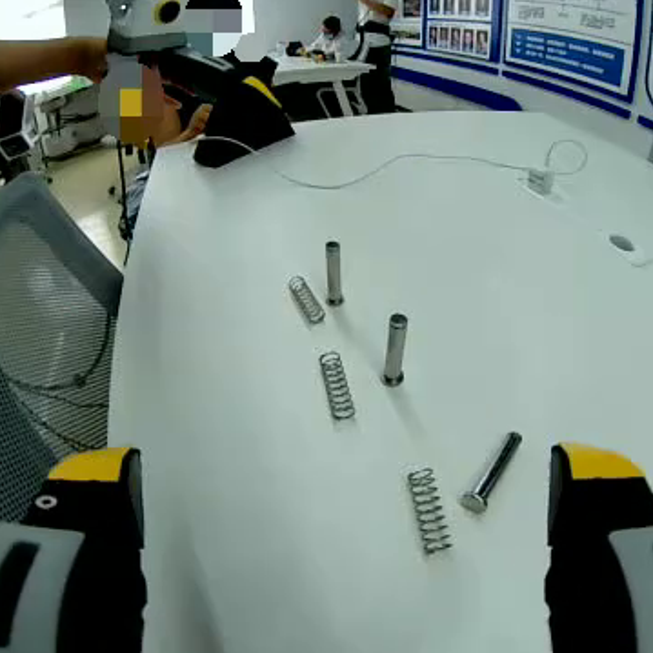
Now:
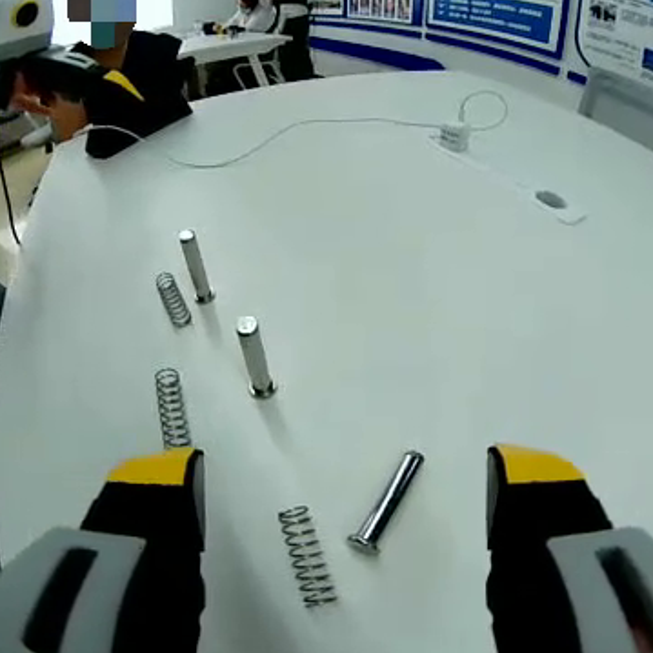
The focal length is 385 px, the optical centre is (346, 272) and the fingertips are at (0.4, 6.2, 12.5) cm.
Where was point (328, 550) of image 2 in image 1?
[445, 506]
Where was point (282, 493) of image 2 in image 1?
[409, 459]
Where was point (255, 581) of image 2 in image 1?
[383, 530]
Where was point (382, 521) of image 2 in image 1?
[489, 484]
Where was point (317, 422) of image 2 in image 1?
[437, 406]
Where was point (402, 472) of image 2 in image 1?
[505, 447]
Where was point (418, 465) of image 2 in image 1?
[517, 445]
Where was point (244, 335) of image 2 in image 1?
[394, 328]
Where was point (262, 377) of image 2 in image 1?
[395, 368]
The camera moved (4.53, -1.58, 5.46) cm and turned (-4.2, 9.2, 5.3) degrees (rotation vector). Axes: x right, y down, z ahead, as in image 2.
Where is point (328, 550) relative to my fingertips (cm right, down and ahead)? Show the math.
Same point in image 1: (445, 506)
Lens distortion: too large to triangulate
Depth by eye ≈ 14.8 cm
Right of the camera ≈ -0.9 cm
Down from the camera ≈ 13.2 cm
From the fingertips = (right, down, depth) − fingertips = (-0.9, 13.2, 14.8) − (0.4, 6.2, 12.5) = (-1.3, 7.0, 2.3) cm
Between the fingers? no
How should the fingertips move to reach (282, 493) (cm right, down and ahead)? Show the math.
Same point in image 1: (409, 459)
Lens distortion: too large to triangulate
Depth by eye ≈ 17.1 cm
Right of the camera ≈ -3.3 cm
Down from the camera ≈ 11.3 cm
From the fingertips = (right, down, depth) − fingertips = (-3.3, 11.3, 17.1) − (0.4, 6.2, 12.5) = (-3.7, 5.1, 4.6) cm
Between the fingers? no
